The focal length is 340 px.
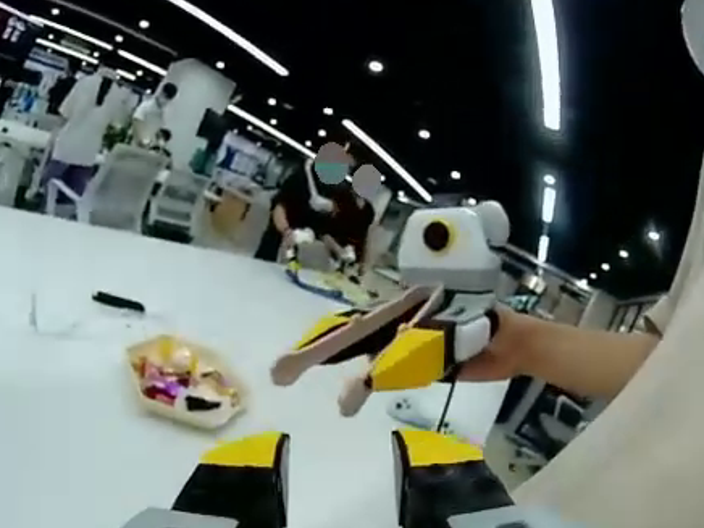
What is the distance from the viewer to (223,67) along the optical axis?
4.782 m

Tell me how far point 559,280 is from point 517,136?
9.097ft

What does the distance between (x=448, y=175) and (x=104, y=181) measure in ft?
16.341

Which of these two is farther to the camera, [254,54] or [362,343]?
[254,54]

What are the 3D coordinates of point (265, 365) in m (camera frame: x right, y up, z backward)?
(-0.180, -0.213, -0.679)

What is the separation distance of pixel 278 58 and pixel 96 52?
11.503ft

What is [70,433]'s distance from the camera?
0.852ft

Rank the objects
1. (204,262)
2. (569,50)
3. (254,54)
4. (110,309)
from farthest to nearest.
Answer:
(254,54), (569,50), (204,262), (110,309)

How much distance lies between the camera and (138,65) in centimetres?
437.5

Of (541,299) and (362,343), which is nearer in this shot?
(362,343)

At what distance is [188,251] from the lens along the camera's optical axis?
114.2 cm

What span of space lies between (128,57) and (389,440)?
6.603 m

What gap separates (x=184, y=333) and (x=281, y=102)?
18.016ft

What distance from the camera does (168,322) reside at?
63.3cm

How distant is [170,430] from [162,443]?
0.031m

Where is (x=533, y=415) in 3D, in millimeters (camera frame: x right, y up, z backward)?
(1579, -1285, -2434)

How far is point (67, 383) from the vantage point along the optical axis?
0.322m

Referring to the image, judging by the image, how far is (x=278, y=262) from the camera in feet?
5.690

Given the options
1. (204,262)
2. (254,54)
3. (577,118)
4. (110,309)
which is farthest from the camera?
(254,54)

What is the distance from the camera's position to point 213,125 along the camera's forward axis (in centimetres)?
352.7

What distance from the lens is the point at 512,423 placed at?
2632 millimetres

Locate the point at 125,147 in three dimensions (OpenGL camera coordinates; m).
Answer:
(-1.109, 0.584, -1.347)

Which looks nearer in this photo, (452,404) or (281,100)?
(452,404)
